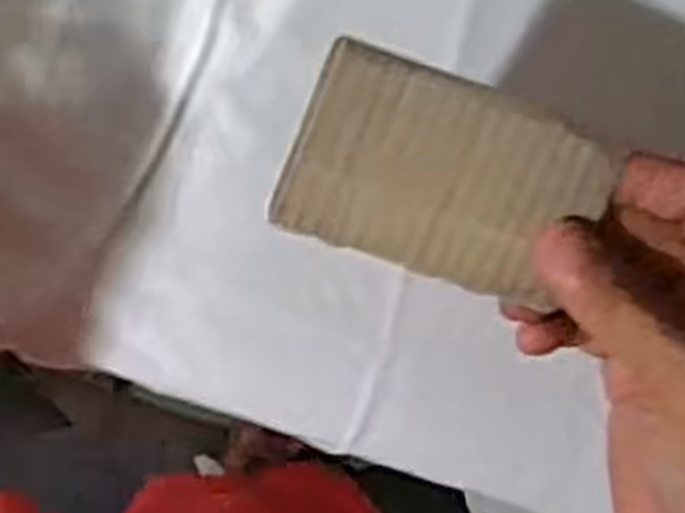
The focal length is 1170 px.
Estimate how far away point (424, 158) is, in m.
0.334
